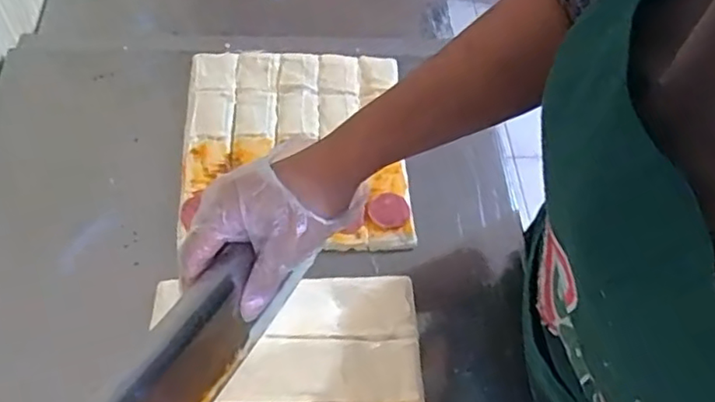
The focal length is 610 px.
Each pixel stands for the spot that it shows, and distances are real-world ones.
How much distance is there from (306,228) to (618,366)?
0.671 feet

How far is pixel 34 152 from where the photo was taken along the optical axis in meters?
0.868

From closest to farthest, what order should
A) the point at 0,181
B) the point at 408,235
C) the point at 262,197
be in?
1. the point at 262,197
2. the point at 408,235
3. the point at 0,181

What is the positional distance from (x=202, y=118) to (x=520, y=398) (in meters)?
0.440

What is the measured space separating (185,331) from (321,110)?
1.277 feet

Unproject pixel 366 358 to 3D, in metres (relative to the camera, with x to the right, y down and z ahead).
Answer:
(0.007, 0.147, 0.582)

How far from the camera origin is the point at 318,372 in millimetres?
569

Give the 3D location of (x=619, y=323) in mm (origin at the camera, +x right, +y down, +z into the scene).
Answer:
(103, 48, 246)

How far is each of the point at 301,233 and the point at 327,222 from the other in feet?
0.061

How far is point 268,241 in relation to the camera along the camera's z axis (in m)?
0.395

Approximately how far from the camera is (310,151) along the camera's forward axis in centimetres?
42.4

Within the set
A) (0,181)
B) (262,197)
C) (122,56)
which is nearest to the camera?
(262,197)

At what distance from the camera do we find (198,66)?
0.714 meters

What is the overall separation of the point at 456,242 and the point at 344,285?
147mm

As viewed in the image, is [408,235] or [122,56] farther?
[122,56]

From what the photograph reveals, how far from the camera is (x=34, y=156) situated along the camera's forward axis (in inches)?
34.20

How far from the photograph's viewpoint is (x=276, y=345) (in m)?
0.572

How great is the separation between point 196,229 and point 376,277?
0.877 ft

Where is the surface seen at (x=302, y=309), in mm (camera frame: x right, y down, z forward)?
(-55, 104, 591)

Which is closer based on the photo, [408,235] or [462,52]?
[462,52]

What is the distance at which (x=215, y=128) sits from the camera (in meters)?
0.677

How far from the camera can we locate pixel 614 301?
0.247 m
